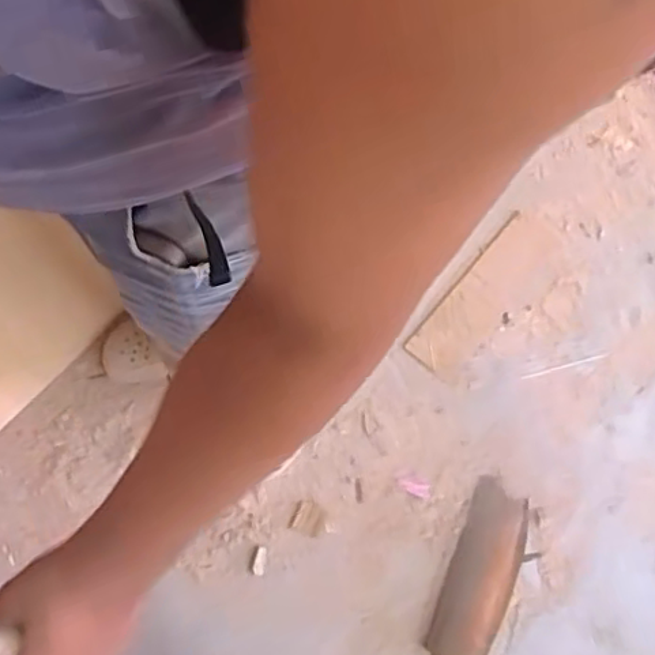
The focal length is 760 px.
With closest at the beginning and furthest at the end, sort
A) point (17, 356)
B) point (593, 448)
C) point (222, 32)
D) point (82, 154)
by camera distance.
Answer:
point (222, 32)
point (82, 154)
point (17, 356)
point (593, 448)

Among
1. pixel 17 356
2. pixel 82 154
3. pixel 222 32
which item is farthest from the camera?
pixel 17 356

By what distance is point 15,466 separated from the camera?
124.6 cm

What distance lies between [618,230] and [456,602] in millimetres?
784

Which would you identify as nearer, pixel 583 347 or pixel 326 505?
pixel 326 505

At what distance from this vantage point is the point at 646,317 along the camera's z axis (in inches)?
55.49

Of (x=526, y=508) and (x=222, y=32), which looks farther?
(x=526, y=508)

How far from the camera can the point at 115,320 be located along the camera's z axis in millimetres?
1336

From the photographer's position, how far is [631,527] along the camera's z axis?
130.5cm

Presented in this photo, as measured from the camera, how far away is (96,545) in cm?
44.3

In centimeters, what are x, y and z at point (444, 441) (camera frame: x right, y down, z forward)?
(20.7, 20.2, 134.3)

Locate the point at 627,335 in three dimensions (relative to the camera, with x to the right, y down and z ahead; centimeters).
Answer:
(55.0, 1.5, 140.3)

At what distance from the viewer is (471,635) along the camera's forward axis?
121.2cm

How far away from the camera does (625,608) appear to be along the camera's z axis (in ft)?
4.168

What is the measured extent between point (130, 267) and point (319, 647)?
2.871 feet

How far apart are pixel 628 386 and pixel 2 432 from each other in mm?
1086

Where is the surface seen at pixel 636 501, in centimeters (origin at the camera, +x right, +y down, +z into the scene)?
(54.0, 30.5, 133.0)

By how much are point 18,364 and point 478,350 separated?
0.809 meters

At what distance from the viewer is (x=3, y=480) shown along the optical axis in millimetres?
1237

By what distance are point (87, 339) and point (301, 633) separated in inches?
24.05

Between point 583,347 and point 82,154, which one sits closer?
point 82,154

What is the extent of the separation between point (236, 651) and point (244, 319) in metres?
0.973

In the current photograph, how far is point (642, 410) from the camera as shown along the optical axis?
4.523ft
